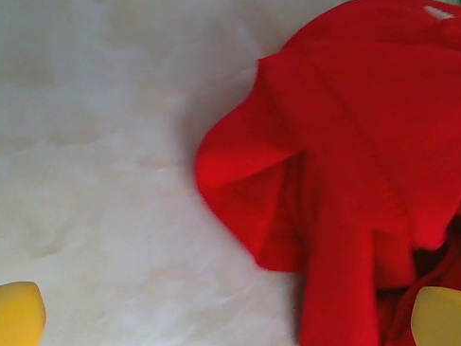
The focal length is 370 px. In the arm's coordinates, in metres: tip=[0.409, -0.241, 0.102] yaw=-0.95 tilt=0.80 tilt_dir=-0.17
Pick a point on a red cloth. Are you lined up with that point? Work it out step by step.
Red cloth: at (379, 136)
Going straight down, the gripper lands at: (113, 257)
Gap right in the image ≈ 0.061 m
Gap up in the image ≈ 0.049 m
Image right, in the arm's axes = (cos(yaw), sin(yaw)) = (cos(-0.95), sin(-0.95)) = (0.582, -0.813)
Image up, in the arm's axes = (-sin(yaw), cos(yaw)) = (0.813, 0.582)
Move = gap right × image right + gap up × image up = 0.061 × (0.582, -0.813) + 0.049 × (0.813, 0.582) = (0.075, -0.021) m
New position = tip + move = (0.409, -0.241) + (0.075, -0.021) = (0.484, -0.262) m
Length of the move = √(0.075² + (-0.021)²) = 0.078 m
Lined up (within 0.02 m)? 0.078 ≥ 0.02, so no
